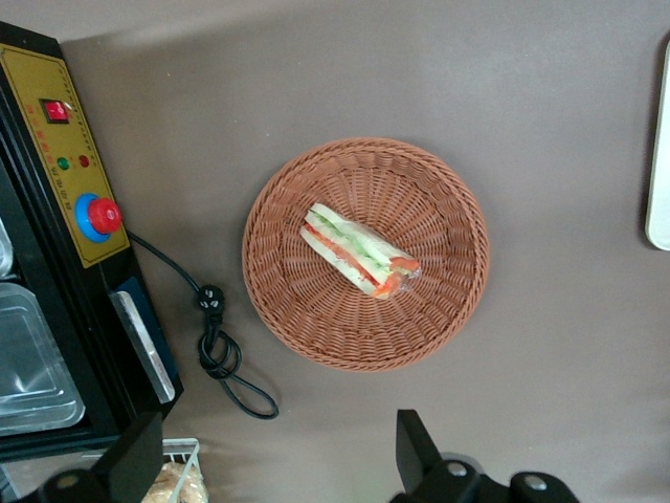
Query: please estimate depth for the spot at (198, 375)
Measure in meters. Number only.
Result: 0.604
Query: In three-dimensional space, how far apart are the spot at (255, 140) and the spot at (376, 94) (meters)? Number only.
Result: 0.157
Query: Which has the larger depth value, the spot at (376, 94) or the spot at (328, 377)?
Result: spot at (328, 377)
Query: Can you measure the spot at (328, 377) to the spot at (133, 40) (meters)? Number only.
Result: 0.503
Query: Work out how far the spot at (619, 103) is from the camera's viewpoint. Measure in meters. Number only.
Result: 0.471
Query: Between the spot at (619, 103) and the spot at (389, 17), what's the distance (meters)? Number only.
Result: 0.285
